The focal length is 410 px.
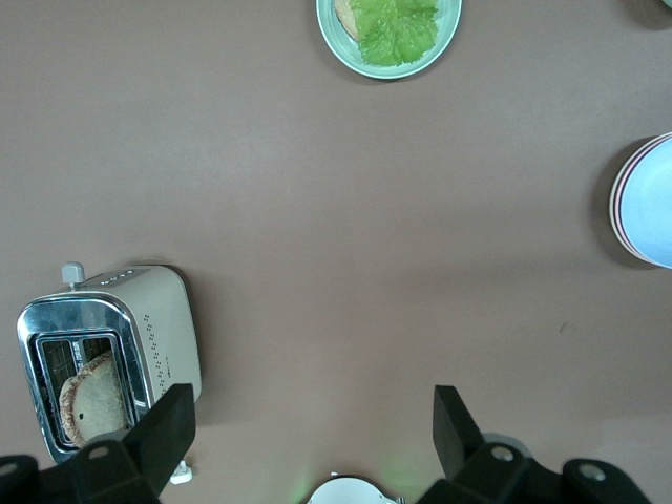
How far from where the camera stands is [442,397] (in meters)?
0.138

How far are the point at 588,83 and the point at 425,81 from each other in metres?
0.238

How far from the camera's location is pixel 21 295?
678mm

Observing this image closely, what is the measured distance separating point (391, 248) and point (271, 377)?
0.300 m

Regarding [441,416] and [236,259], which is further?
[236,259]

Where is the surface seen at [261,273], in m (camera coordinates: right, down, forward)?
(-0.125, 0.028, 0.659)

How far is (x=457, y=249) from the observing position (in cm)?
64.3

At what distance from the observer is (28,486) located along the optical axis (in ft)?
0.319

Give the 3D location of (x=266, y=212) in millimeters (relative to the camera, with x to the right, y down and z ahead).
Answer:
(-115, -69, 639)

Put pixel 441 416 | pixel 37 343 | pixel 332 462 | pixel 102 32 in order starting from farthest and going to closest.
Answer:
1. pixel 332 462
2. pixel 102 32
3. pixel 37 343
4. pixel 441 416

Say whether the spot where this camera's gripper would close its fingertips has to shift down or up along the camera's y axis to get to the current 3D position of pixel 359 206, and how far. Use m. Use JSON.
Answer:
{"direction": "up", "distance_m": 0.140}

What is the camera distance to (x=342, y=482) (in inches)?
28.04

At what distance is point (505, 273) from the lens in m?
0.648

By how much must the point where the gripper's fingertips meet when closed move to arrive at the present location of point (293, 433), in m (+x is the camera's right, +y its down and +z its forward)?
(-0.070, 0.249, 0.550)

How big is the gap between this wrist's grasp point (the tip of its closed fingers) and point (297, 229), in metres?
0.493

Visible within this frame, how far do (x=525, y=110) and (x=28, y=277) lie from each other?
2.740 feet

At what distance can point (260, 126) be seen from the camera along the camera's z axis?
0.614m

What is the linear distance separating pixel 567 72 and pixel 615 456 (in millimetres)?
648

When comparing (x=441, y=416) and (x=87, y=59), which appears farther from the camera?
(x=87, y=59)

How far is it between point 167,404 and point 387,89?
56.8cm

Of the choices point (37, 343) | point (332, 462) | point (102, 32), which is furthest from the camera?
point (332, 462)

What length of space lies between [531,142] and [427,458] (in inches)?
21.92

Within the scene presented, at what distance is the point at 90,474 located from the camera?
9.7 centimetres

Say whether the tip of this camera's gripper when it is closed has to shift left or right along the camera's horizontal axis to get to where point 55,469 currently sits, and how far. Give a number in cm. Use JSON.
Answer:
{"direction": "left", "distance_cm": 6.5}

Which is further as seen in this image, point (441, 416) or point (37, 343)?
point (37, 343)

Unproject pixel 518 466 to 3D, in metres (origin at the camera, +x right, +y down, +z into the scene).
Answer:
(0.044, 0.052, 0.099)

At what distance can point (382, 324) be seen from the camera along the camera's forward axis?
0.671m
